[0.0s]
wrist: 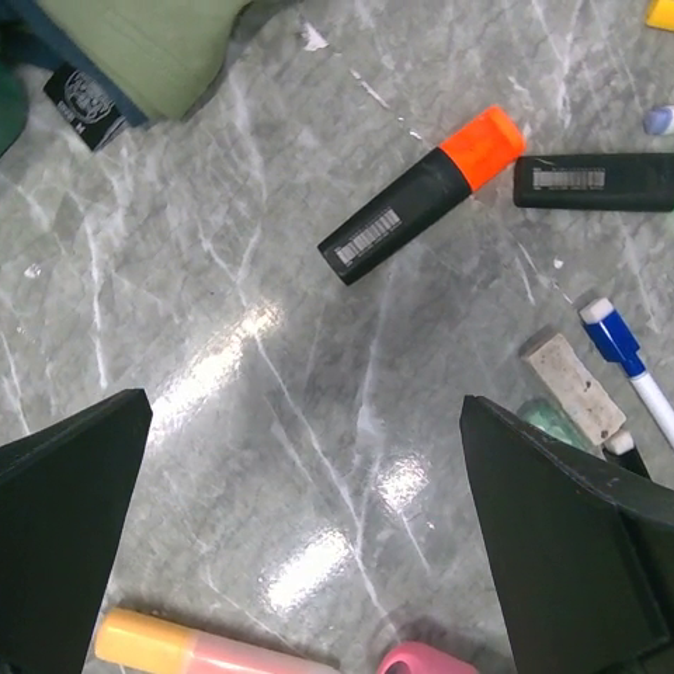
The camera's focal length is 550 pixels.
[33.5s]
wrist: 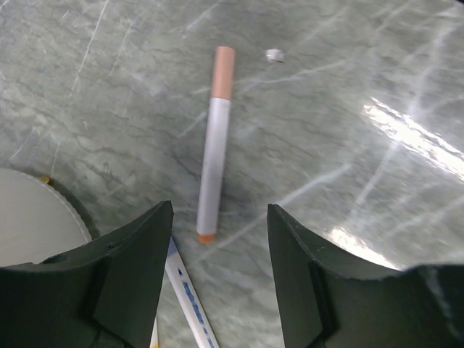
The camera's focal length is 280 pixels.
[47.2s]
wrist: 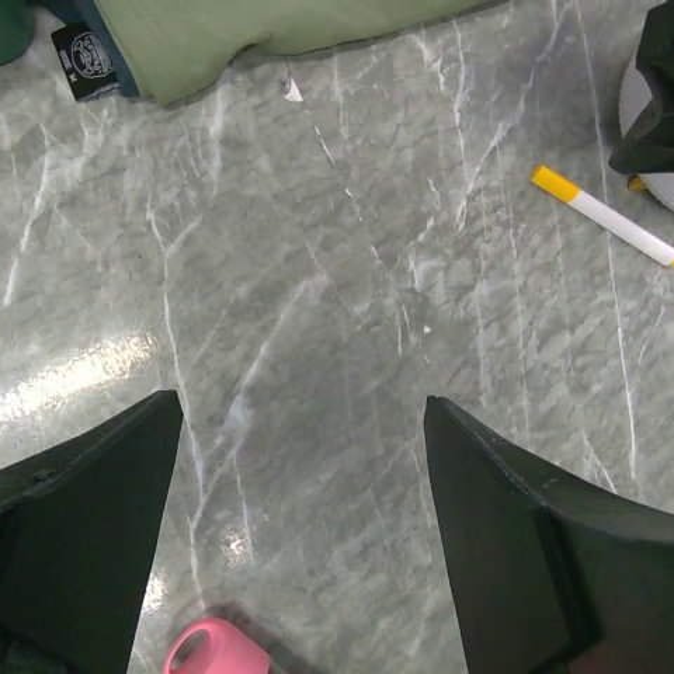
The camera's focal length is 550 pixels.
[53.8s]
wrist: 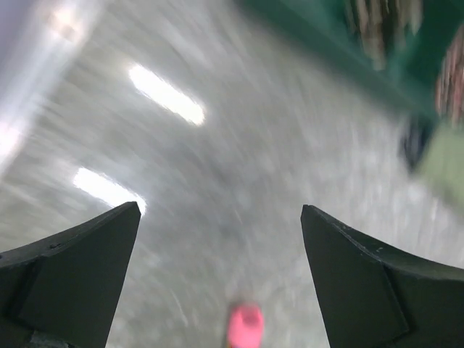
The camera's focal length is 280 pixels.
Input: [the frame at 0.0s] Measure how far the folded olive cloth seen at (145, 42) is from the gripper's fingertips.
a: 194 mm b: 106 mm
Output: a: 194 mm
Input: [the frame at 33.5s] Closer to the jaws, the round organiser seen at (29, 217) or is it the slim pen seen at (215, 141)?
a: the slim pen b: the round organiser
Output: a: the slim pen
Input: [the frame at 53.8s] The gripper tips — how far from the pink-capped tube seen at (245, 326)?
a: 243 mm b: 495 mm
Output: a: 243 mm
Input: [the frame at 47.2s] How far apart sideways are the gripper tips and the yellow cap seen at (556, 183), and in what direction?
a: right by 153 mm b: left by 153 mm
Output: a: right by 153 mm
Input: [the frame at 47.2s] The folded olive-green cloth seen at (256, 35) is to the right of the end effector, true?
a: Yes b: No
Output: b: No
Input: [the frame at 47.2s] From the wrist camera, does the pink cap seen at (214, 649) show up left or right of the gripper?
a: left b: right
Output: a: left
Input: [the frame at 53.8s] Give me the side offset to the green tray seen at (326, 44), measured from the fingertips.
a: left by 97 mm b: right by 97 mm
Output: b: right by 97 mm
